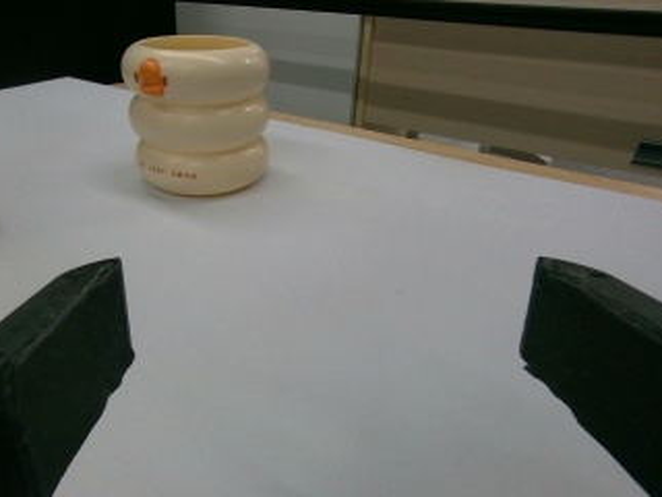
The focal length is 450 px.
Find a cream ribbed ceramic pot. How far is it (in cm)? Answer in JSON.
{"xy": [197, 77], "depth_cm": 28.0}
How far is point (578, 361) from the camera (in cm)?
8.2
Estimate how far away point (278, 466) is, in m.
0.153
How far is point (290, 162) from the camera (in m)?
0.394
